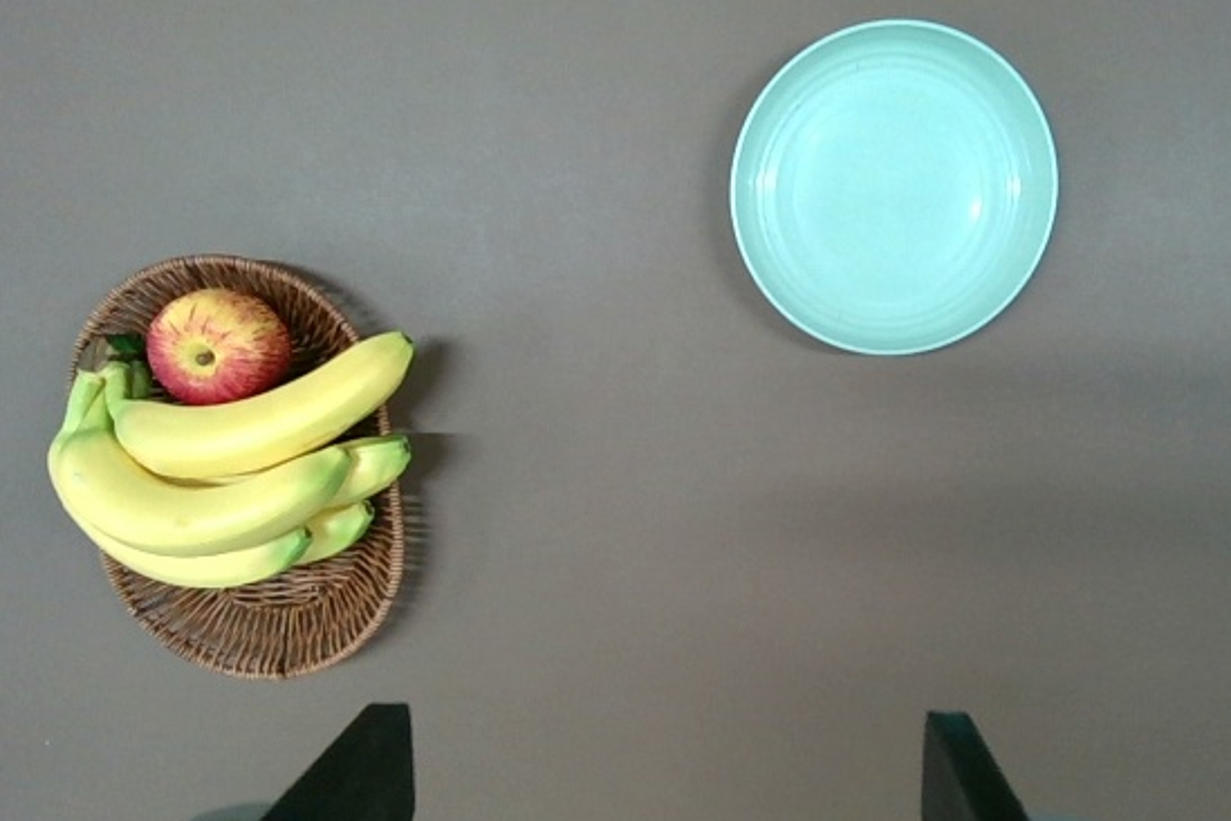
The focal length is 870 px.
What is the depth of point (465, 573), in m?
0.596
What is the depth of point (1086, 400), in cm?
57.1
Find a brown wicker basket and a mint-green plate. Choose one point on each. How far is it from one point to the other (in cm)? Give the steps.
Brown wicker basket: pixel (285, 624), depth ~ 59.0 cm
Mint-green plate: pixel (893, 164), depth ~ 54.5 cm
Offset in the image plane ~ 50.4 cm
Depth offset = 59.0 - 54.5 = 4.5 cm
Total distance = sqrt(offset in the image plane**2 + depth offset**2) = sqrt(50.4**2 + 4.5**2) = 50.6 cm
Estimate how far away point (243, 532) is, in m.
0.493
